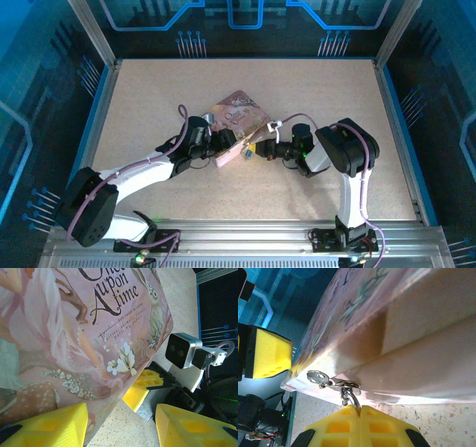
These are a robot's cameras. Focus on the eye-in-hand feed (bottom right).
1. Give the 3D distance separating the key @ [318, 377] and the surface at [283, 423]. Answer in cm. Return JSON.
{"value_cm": 40.0}
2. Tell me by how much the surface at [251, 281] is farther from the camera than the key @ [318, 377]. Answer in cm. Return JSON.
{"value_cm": 45.1}
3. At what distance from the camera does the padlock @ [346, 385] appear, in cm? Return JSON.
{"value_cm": 10.3}
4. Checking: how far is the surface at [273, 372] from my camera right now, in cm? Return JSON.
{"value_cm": 16.3}
